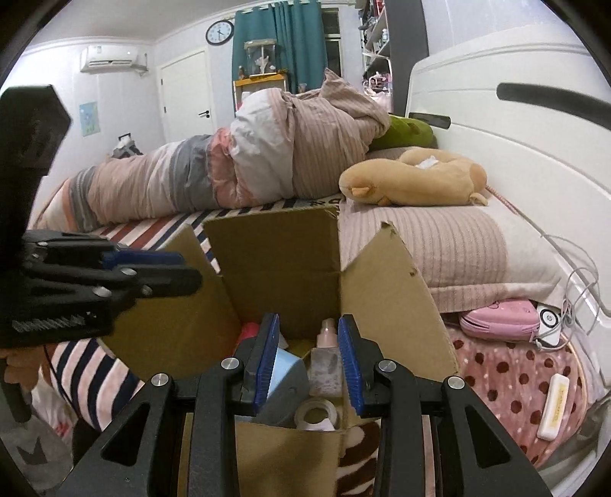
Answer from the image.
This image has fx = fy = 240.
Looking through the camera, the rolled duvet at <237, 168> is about 59.8 centimeters away.
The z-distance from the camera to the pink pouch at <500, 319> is 22.0 centimeters.
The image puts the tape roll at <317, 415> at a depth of 19.3 centimeters.
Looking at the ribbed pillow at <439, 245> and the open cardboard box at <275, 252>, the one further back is the ribbed pillow.
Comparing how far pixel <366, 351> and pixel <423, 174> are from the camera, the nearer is pixel <366, 351>.
